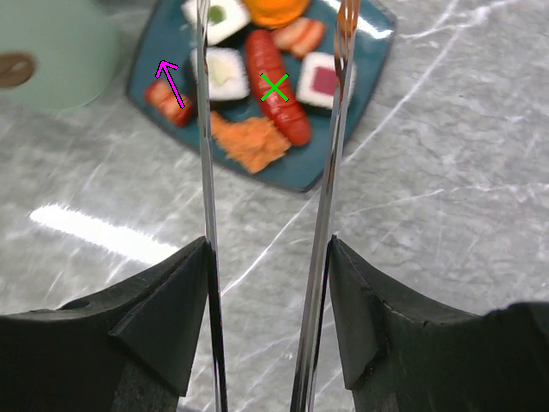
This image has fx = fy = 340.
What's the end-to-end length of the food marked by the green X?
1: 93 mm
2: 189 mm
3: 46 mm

1

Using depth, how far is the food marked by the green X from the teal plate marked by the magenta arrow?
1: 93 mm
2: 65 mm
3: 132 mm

1

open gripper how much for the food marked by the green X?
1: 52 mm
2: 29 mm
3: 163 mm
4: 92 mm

2

